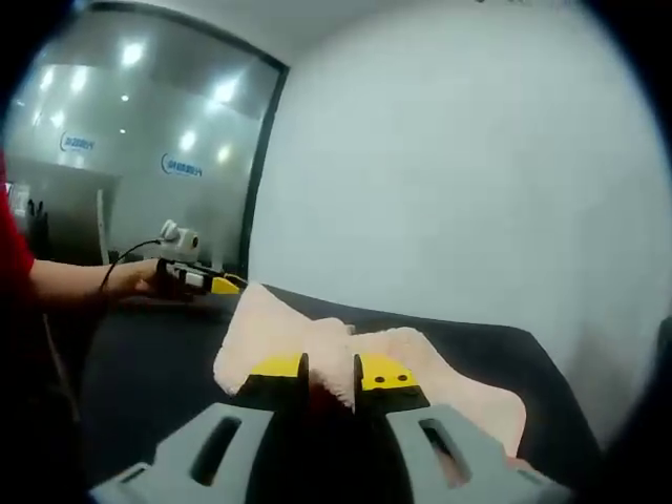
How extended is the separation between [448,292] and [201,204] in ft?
3.72

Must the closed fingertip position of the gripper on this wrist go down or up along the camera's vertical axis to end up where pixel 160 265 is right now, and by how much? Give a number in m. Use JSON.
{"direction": "up", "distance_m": 0.029}

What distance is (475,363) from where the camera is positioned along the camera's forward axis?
238 mm

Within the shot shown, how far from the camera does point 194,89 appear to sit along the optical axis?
31.67 inches

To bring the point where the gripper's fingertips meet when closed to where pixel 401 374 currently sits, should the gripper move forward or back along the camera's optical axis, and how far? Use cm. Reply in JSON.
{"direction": "back", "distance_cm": 3.9}

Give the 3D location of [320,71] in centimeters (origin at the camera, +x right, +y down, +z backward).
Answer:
(-9.1, -109.2, -102.0)

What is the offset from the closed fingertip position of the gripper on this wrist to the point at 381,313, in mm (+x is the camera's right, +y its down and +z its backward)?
(124, 126, -499)

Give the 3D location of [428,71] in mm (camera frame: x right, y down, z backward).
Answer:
(360, -696, -590)

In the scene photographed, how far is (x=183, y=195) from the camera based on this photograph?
0.88 meters

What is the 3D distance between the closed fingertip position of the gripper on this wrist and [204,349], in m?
0.21

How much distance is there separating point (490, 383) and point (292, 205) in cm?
101.9

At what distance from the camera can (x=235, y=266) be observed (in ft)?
3.71

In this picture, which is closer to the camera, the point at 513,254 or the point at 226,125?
the point at 513,254

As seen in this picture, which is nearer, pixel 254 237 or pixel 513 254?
pixel 513 254

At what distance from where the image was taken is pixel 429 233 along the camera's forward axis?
60.4 cm

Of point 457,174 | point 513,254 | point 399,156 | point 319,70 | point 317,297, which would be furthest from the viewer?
point 319,70

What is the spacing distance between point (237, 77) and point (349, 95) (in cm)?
78.5

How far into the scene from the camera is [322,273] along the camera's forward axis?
87.1 cm

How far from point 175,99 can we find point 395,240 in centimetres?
131.0

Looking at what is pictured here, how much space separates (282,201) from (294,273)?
1.248 feet

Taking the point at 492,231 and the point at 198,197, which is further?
the point at 198,197

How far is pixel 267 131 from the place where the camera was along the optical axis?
3.934 ft

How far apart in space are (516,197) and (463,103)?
1.183ft

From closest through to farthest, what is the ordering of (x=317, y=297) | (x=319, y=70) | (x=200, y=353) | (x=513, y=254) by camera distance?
(x=200, y=353)
(x=513, y=254)
(x=317, y=297)
(x=319, y=70)

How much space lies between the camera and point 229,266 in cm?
109.9

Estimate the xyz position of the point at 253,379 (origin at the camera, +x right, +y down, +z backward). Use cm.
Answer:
(-3.5, 5.5, -7.9)

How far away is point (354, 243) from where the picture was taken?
78.3cm
